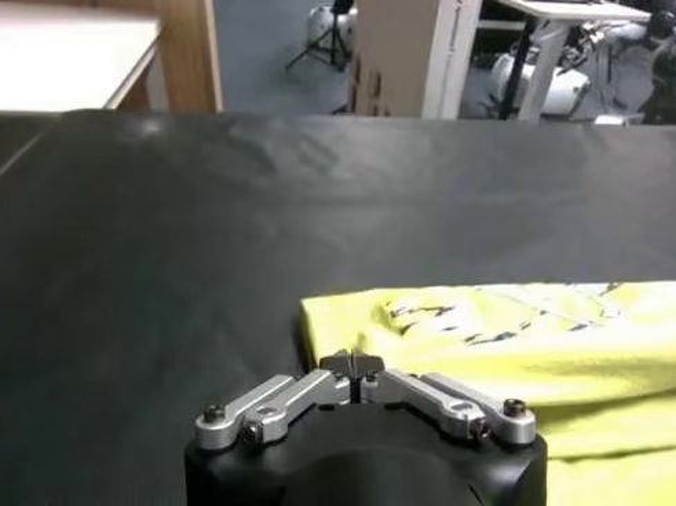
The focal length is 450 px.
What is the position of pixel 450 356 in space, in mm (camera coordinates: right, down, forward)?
(66, 61, 265)

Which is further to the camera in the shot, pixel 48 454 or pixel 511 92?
pixel 511 92

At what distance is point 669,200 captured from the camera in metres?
0.482

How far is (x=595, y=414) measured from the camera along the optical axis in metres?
0.264

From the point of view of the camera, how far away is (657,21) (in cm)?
144.0

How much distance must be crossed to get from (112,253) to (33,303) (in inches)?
2.52

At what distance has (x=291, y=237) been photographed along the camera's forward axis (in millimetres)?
380

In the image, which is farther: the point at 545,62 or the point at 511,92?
the point at 511,92

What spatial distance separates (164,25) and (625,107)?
10.269 ft

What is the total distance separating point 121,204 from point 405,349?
0.922 feet

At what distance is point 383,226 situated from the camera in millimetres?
403

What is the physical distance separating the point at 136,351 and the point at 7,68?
61.4 cm

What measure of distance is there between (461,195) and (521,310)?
0.179 metres

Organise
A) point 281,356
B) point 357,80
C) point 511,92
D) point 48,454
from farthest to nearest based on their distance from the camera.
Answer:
1. point 511,92
2. point 357,80
3. point 281,356
4. point 48,454

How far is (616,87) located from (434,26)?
3009 millimetres

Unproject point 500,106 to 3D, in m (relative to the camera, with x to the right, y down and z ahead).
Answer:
(0.927, -0.836, 2.591)

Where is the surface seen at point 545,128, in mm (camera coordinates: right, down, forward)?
(275, -165, 601)

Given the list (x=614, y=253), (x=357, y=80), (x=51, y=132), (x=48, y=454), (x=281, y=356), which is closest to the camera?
(x=48, y=454)

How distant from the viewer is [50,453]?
0.227 metres

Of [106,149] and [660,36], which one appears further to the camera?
[660,36]

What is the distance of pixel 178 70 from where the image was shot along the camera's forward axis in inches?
40.92

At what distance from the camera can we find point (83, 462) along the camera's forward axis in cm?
22.5

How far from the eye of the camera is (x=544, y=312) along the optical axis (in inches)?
11.93
